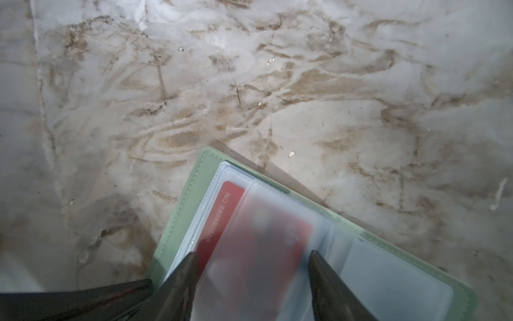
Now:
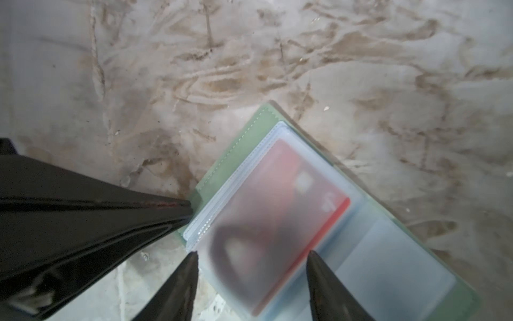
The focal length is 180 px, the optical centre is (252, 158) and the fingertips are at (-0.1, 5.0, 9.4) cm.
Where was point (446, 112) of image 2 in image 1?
[417, 146]
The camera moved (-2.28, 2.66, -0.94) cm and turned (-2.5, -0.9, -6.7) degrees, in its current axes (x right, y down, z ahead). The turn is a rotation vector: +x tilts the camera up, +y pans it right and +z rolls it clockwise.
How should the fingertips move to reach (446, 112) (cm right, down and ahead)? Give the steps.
Match in image 1: (417, 146)
Lens distortion: small
With the camera's turn undone = (417, 146) rotated by (2.5, 0.9, 6.7) degrees = (423, 158)
Parallax in y = 158 - 112 = 46 px
Pixels from centre = 158 - 158 = 0 px
Depth = (focal length * move down - pixels from centre * move ahead) / parallax = (180 * 2.66 - 0 * (-0.94)) / 46 = (478.8 - 0) / 46 = 478.8 / 46 = 10.4 cm
Right of the camera ~ 11.2 cm
Down from the camera ~ -2.5 cm
From the fingertips = (right, down, depth) - fingertips = (11.2, -2.5, 10.4) - (-0.1, 5.0, 9.4) = (11.3, -7.5, 1.0) cm
If I closed now, would that point be between the fingertips? no
